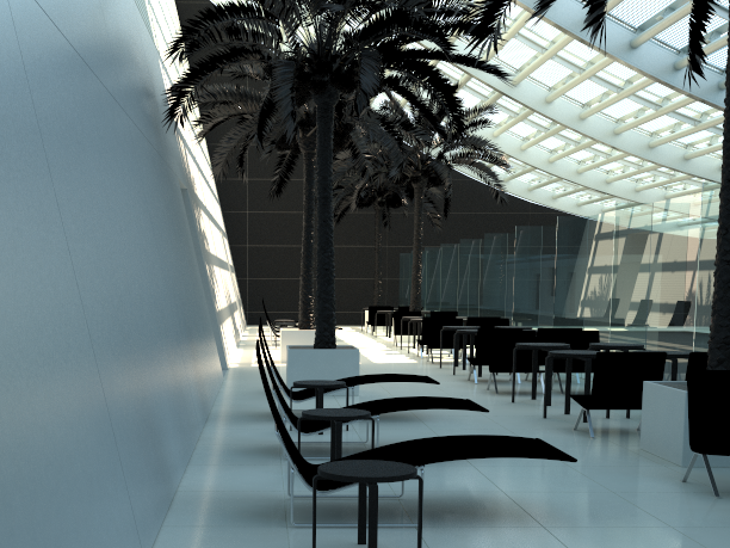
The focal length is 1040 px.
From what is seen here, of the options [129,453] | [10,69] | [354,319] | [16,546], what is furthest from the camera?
[354,319]

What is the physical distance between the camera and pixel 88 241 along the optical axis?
6203 mm

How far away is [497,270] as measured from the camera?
76.4 ft

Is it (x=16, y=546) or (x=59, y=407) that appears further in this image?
(x=59, y=407)

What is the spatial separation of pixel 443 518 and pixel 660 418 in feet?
11.4

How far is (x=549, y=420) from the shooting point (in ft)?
39.4

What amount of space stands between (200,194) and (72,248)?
1871cm

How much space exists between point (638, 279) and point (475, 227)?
25.5 meters

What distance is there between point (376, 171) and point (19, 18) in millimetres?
22435

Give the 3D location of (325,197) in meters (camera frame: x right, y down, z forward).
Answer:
(-0.58, -1.06, 15.01)

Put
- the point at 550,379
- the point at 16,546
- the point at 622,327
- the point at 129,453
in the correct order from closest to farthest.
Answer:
1. the point at 16,546
2. the point at 129,453
3. the point at 550,379
4. the point at 622,327

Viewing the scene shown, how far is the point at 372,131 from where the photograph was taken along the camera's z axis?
19121mm

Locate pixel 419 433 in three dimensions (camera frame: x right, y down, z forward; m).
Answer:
(0.57, 1.65, 10.77)

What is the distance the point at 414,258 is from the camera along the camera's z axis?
28467 millimetres

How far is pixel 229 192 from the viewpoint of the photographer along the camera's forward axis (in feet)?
129

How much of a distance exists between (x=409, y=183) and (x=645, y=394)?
19.6m

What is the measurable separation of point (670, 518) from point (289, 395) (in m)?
5.48

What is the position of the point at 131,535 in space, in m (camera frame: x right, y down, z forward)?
(-1.23, 1.37, 5.28)

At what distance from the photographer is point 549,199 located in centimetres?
3998

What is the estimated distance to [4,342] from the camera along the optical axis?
3695 millimetres

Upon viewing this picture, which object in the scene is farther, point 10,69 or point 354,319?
point 354,319

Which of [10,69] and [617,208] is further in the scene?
[617,208]

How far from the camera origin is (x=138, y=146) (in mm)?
11029
